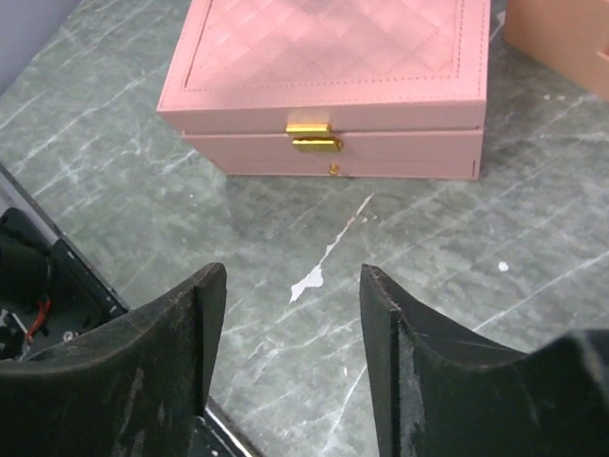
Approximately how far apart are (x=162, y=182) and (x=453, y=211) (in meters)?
0.283

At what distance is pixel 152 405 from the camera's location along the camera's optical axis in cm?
9.1

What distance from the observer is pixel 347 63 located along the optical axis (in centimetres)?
29.2

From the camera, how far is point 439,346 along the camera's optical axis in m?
0.076

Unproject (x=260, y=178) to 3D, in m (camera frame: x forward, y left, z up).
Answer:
(0.411, 0.041, 0.047)

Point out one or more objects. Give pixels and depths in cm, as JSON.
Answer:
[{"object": "box", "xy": [327, 41], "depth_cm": 30.4}]

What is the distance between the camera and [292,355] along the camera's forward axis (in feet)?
1.159

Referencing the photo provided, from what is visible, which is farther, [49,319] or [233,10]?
[49,319]

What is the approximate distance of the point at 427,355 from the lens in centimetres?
7.4

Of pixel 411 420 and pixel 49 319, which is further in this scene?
pixel 49 319

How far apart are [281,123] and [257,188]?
0.106m

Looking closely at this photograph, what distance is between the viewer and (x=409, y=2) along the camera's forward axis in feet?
0.957

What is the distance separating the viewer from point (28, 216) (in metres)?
0.491

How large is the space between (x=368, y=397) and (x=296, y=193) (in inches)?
7.08

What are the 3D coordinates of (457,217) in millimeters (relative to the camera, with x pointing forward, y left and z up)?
(343, -120, 9)

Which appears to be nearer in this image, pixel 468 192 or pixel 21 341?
pixel 468 192

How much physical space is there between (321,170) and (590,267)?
213mm

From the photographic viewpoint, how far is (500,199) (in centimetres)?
33.7
